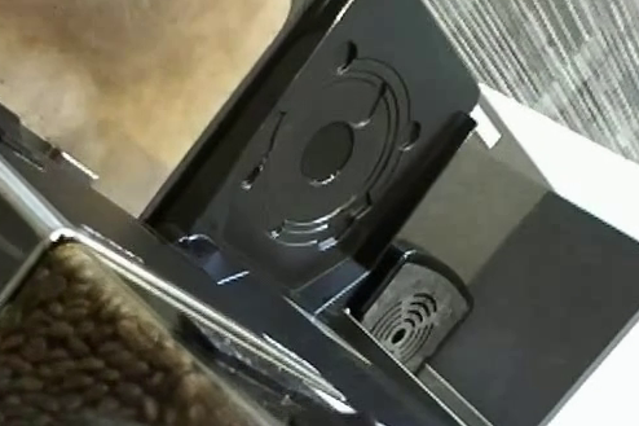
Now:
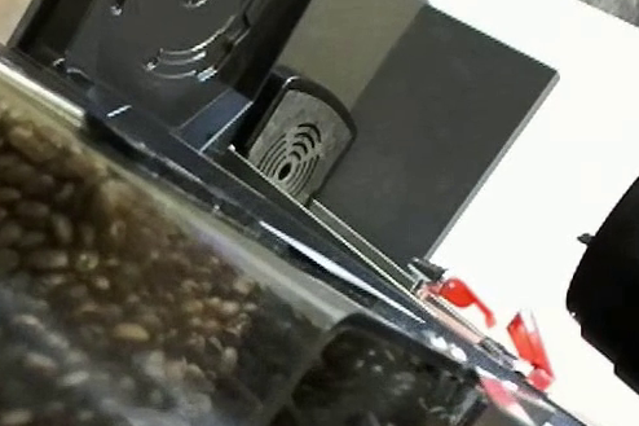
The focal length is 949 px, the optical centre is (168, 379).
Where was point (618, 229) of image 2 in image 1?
out of view
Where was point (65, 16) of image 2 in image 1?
[198, 190]
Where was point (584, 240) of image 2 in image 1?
out of view
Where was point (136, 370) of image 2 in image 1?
out of view
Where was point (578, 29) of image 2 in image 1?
out of view
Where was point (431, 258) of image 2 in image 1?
out of view
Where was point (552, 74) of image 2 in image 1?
out of view
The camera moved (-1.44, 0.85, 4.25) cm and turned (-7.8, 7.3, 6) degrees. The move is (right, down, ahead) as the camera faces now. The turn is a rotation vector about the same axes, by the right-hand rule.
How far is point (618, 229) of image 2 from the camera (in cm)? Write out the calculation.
Match in image 1: out of view, so can't triangulate
Estimated depth ≈ 46.3 cm
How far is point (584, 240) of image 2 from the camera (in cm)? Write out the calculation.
Match in image 1: out of view, so can't triangulate
Estimated depth ≈ 47.8 cm
